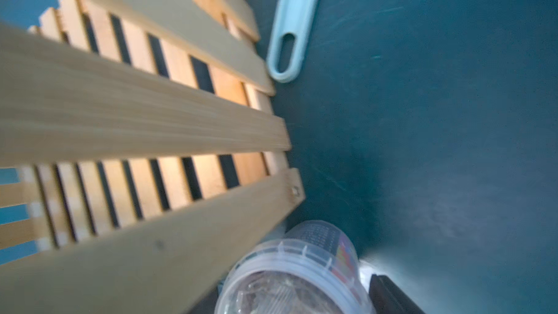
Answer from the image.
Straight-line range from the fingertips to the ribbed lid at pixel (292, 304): 0.5 inches.
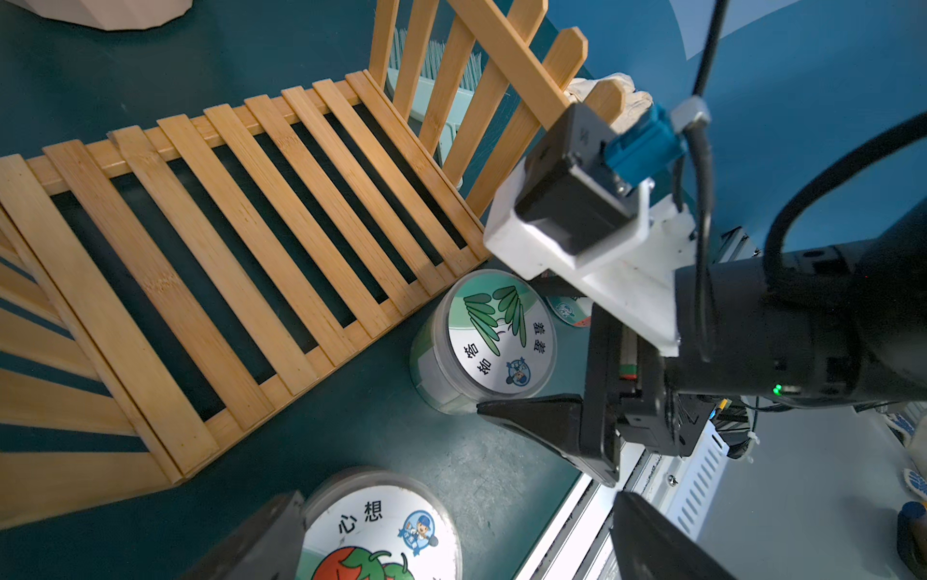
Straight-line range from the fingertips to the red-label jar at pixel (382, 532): 2.9 inches.
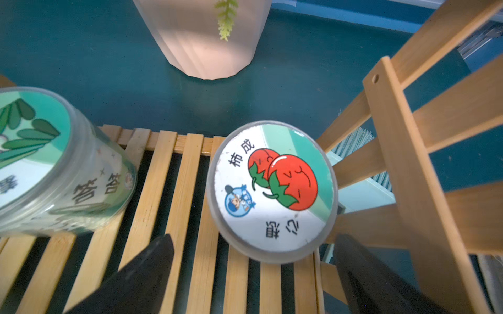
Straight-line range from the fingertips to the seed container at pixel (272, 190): 1.2 inches.
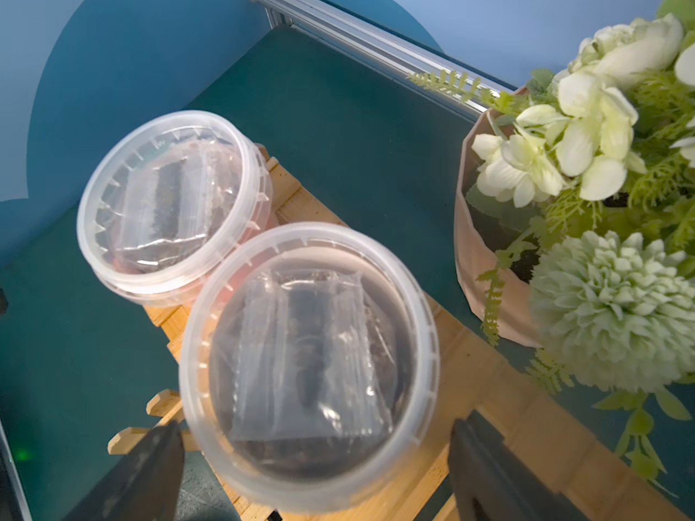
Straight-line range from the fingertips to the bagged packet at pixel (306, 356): 0.9 inches.
